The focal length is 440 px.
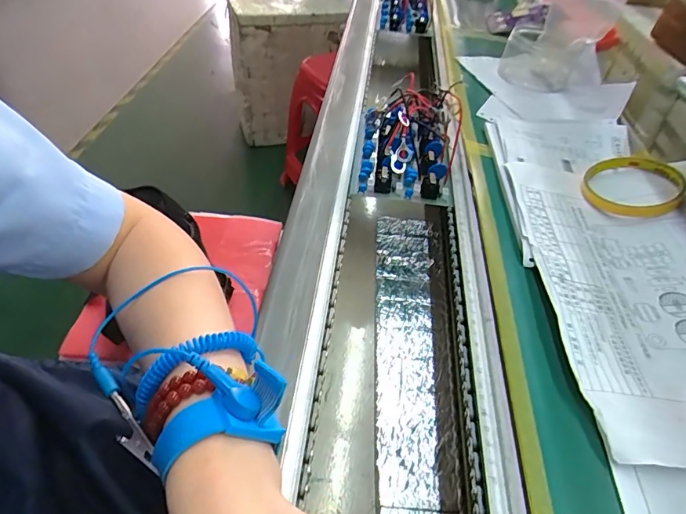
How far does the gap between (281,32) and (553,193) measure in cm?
138.7

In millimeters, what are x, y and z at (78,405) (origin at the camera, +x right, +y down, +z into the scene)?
(-213, 120, 358)

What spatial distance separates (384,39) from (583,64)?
59.9 cm

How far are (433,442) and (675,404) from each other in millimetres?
170

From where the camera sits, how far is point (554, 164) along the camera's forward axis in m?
0.457

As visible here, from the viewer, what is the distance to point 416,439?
0.364 metres

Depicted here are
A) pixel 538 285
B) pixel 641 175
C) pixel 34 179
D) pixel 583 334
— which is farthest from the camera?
pixel 641 175

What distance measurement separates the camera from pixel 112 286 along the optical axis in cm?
28.4

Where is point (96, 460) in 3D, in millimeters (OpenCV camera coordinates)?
(-190, 156, 341)

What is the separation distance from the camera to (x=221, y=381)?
0.629 feet

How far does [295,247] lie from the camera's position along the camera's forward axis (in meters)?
0.367

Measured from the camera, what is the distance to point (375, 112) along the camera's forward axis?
50.8 centimetres

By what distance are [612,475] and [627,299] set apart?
0.144m

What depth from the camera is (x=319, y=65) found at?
1303 mm

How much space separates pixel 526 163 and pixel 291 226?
251 millimetres

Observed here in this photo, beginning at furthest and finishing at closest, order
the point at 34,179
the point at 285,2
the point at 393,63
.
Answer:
the point at 285,2 → the point at 393,63 → the point at 34,179

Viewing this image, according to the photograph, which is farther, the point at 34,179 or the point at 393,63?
the point at 393,63

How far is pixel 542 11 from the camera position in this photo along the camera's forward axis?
0.757m

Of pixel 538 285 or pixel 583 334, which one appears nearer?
pixel 583 334

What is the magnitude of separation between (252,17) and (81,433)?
4.816 ft

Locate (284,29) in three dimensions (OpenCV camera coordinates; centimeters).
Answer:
(-19.8, -76.8, 149.7)

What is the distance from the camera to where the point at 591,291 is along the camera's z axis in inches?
13.38
